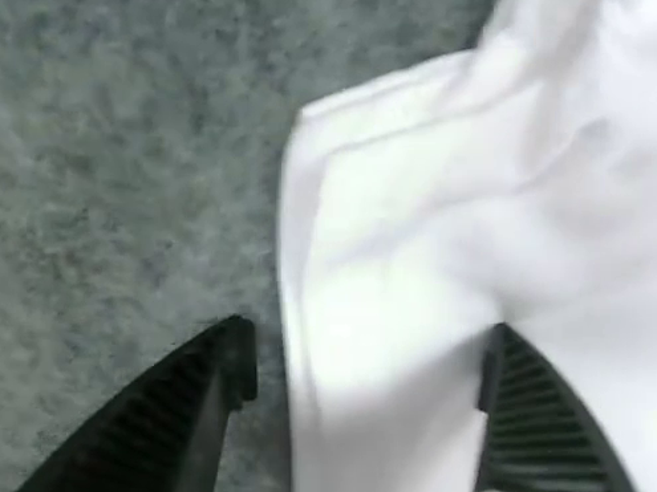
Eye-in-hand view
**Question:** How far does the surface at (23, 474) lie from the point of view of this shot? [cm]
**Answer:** Roughly 13.4 cm from the viewpoint.

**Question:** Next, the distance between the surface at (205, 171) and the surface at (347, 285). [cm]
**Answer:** ~3.3 cm

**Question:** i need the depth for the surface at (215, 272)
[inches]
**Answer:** Roughly 4.3 in.

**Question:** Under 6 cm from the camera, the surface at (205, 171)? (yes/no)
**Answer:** no

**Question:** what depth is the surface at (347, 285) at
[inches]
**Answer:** That's 4.4 in.

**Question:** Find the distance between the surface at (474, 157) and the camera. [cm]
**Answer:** Roughly 10.0 cm from the viewpoint.

